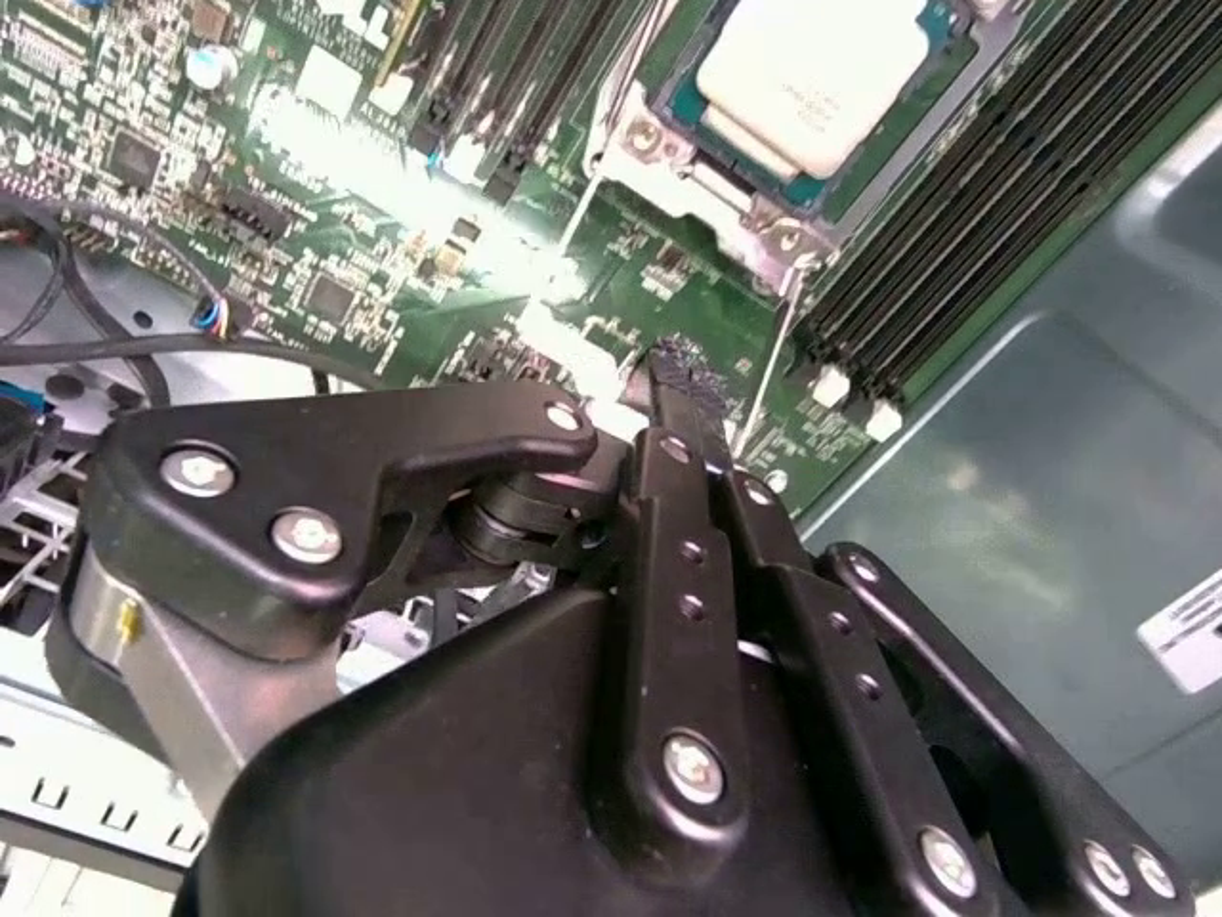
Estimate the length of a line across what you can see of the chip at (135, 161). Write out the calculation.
True size ≈ 1.2 cm
Edge pixels: (111, 153), (156, 169)
Apparent size = √((156 - 111)² + (169 - 153)²) = 48 px
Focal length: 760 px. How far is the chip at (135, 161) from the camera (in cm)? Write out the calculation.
Depth = focal length × true size / apparent size = 760 × 1.2 / 48 = 19.0 cm
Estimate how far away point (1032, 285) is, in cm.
21.1
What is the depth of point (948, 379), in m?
0.22
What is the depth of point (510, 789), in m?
0.06
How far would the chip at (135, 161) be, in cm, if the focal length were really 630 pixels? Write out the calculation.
Depth = focal length × true size / apparent size = 630 × 1.2 / 48 = 15.8 cm
